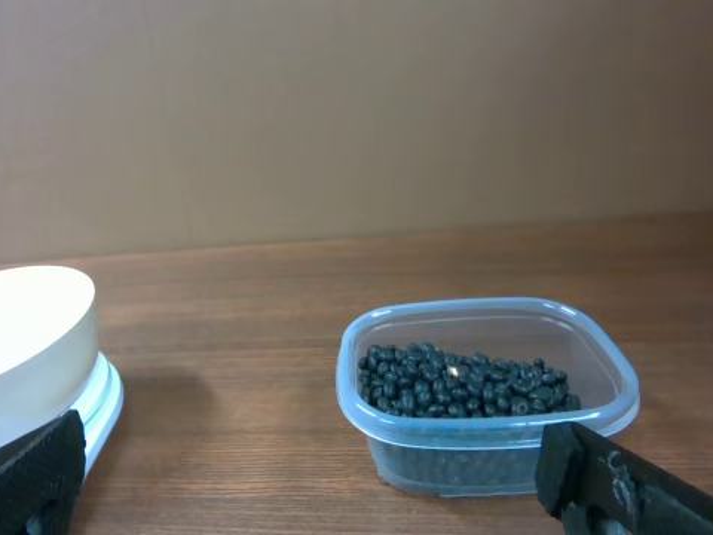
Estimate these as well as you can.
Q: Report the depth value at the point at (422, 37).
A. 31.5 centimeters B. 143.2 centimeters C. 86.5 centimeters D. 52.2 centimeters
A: D. 52.2 centimeters
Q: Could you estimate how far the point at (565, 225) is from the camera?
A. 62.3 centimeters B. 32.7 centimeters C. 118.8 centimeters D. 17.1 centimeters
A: A. 62.3 centimeters
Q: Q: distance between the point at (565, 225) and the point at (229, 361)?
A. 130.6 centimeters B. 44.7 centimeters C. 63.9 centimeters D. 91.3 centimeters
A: B. 44.7 centimeters
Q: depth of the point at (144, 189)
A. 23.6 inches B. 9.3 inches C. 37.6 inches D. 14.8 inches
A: A. 23.6 inches
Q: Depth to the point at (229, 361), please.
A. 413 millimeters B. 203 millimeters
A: A. 413 millimeters
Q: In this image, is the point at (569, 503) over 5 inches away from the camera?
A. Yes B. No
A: B. No
